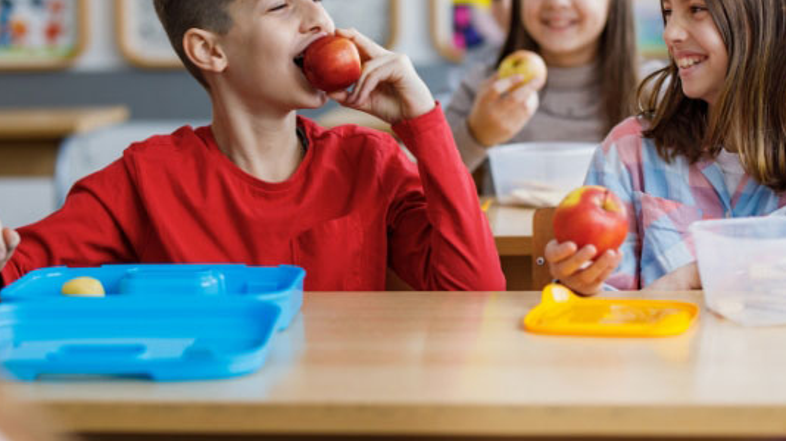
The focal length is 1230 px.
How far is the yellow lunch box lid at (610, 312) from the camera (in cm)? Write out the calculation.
Endpoints: (531, 309), (694, 324)
Actual span ≈ 17.6 cm
Span in pixels = √((694 - 531)² + (324 - 309)²) = 164 px
Depth = focal length · actual span / span in pixels = 1230 · 17.6 / 164 = 132.0 cm
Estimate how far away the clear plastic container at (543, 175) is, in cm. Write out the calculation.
Endpoints: (488, 164), (591, 163)
Actual span ≈ 19.9 cm
Span in pixels = √((591 - 488)² + (164 - 163)²) = 103 px
Depth = focal length · actual span / span in pixels = 1230 · 19.9 / 103 = 237.6 cm
